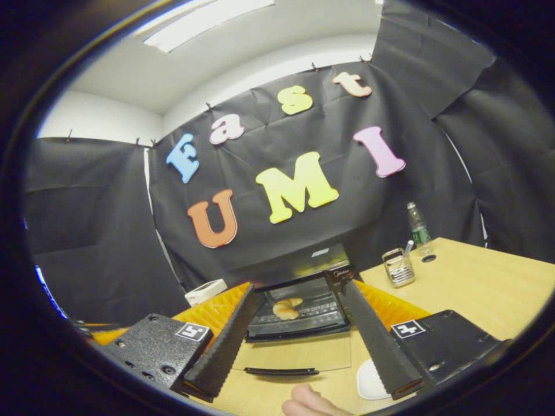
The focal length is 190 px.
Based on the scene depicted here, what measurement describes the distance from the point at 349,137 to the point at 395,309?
0.933m

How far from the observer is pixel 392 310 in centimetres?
8.3

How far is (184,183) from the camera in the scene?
1.079m

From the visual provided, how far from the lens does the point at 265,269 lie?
0.869 metres

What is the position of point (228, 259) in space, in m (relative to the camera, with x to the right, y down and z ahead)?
(-0.264, 0.307, 0.923)

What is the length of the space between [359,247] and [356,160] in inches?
18.20

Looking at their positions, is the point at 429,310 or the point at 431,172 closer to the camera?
the point at 429,310

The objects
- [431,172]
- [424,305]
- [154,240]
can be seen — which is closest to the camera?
[424,305]

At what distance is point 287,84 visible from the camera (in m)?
0.978

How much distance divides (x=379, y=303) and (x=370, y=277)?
1.954 ft

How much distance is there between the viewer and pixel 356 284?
130mm

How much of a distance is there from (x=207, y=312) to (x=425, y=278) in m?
0.563

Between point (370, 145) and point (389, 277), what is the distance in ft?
2.263

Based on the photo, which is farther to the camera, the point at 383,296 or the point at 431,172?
the point at 431,172

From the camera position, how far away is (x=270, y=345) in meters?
0.346

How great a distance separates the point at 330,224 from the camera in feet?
2.672

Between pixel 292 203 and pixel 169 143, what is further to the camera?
pixel 169 143

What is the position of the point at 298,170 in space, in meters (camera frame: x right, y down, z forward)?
(0.100, -0.215, 0.904)

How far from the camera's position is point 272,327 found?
1.261ft

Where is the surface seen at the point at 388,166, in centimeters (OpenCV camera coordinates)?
(51.6, -23.0, 74.0)

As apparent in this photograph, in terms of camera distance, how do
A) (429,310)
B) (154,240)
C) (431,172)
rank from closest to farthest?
(429,310) → (431,172) → (154,240)

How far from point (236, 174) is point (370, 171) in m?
0.690

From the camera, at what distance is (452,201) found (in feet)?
1.974
